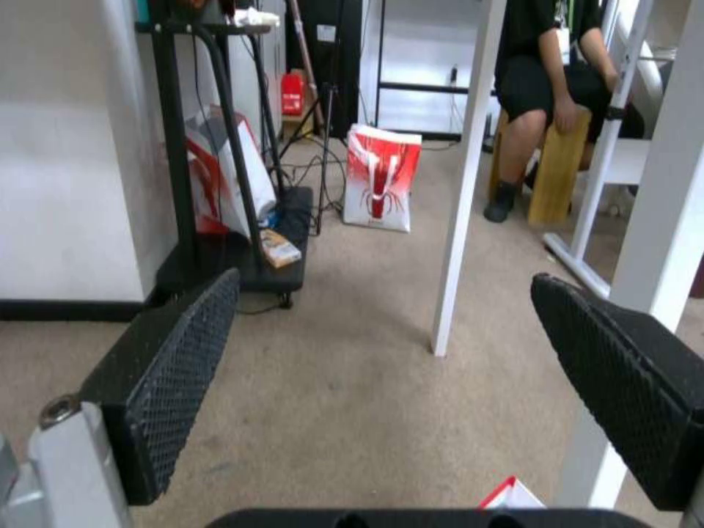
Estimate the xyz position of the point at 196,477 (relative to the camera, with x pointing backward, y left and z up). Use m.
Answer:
(-0.649, 0.294, -0.295)

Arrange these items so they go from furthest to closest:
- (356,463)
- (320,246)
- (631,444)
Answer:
(320,246)
(356,463)
(631,444)

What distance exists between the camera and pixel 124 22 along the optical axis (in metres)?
0.818

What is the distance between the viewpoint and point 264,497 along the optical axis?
623 mm

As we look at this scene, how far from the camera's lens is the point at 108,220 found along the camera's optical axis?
86.4cm

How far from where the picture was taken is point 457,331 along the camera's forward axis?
101.5cm

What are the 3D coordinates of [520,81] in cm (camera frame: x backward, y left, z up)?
(-152.8, -71.4, 59.8)

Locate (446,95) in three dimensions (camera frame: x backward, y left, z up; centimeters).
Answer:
(-272.1, -70.3, 98.0)

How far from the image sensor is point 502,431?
759mm

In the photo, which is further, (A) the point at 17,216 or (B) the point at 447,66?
(B) the point at 447,66

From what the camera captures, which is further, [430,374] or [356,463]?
[430,374]

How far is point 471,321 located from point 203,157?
2.820 feet

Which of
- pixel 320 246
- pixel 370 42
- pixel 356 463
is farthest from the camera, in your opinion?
pixel 370 42

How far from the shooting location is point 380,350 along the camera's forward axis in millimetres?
946

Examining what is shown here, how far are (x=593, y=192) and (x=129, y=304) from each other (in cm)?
147.8

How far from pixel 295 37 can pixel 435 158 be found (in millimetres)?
1216

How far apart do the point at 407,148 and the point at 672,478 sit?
1.396m

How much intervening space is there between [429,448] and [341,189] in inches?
48.81

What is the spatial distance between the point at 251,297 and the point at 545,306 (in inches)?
40.80

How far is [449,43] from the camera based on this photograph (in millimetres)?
2653

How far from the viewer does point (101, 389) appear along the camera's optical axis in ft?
0.222

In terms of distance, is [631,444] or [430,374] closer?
[631,444]

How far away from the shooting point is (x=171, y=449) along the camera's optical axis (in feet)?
0.256
